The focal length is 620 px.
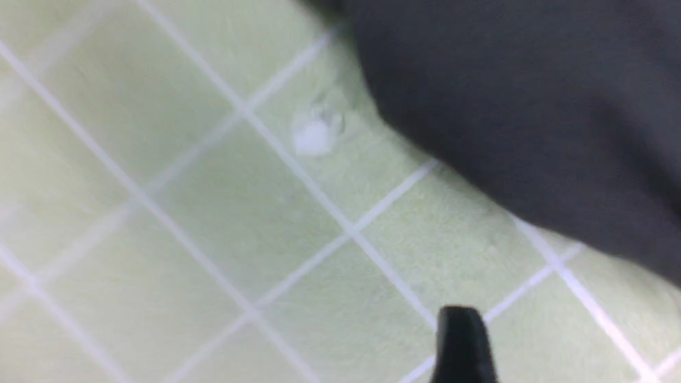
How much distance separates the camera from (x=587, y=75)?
0.19 metres

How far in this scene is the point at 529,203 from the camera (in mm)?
199

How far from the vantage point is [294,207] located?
0.21 meters

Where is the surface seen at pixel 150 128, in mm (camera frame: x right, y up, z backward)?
(-62, 21, -209)

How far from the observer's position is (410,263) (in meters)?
0.21

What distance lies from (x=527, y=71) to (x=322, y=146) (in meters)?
0.07

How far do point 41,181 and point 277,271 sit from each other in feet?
0.27

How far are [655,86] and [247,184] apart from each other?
13.4 cm

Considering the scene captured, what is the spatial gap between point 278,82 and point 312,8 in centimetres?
2.6

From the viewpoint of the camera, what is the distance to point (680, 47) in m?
0.19

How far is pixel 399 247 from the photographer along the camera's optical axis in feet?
0.68

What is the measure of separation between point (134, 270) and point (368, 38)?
10.8 cm

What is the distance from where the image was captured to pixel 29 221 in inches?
8.38

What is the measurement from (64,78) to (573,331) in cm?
18.8

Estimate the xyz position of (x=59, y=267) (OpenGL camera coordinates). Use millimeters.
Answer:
(-93, -25, -213)

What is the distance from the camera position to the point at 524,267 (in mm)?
207

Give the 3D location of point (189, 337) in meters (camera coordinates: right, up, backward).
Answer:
(-0.051, -0.049, -0.213)

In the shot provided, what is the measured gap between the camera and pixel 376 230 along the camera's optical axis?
20.8 cm
